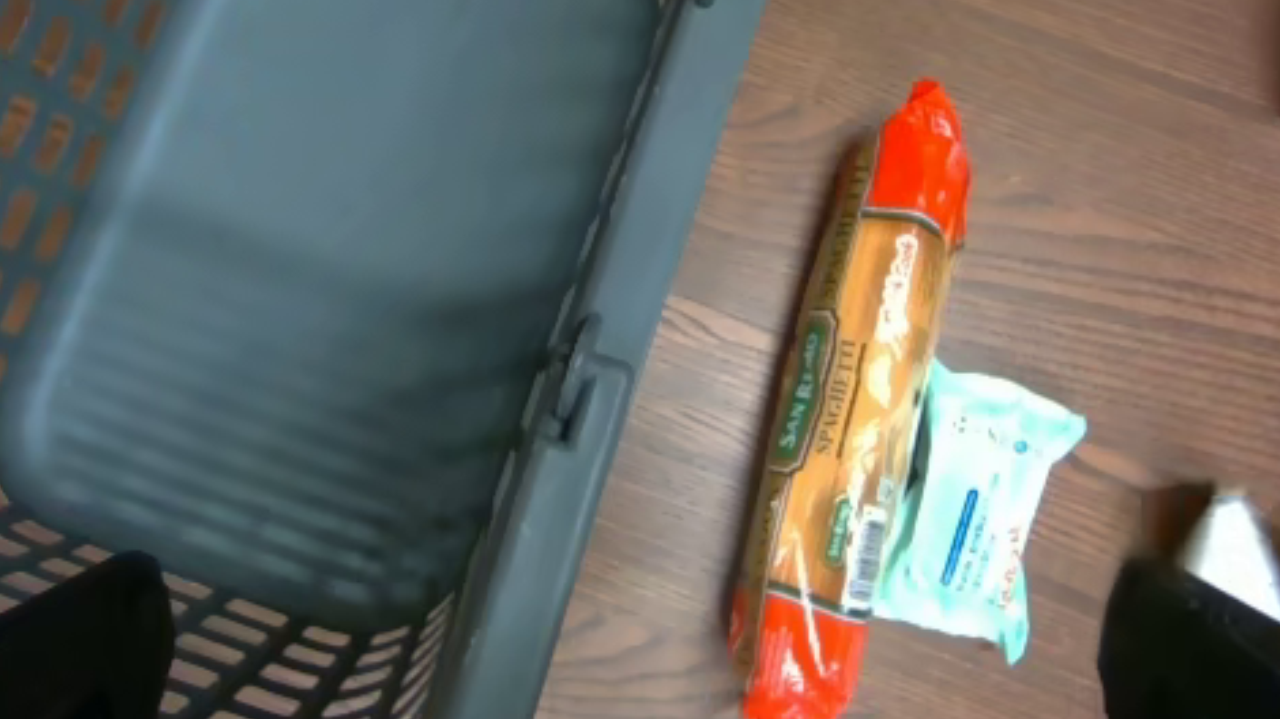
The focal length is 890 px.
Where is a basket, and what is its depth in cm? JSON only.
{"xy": [246, 80], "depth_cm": 44.1}
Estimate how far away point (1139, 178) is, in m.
0.481
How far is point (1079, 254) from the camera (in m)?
0.472
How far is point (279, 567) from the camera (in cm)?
40.8
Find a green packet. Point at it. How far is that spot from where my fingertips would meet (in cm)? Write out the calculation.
Where the fingertips would meet: pixel (614, 604), depth ≈ 9.5 cm
Green packet: pixel (995, 434), depth ≈ 42.4 cm
Ahead = object depth − fingertip depth = 42.4 − 9.5 = 32.9 cm
Right of the fingertips ≈ 18.0 cm
Down from the fingertips ≈ 3.5 cm
Straight-line distance = √(ahead² + right² + down²) = √(32.9² + 18.0² + 3.5²) = 37.7 cm
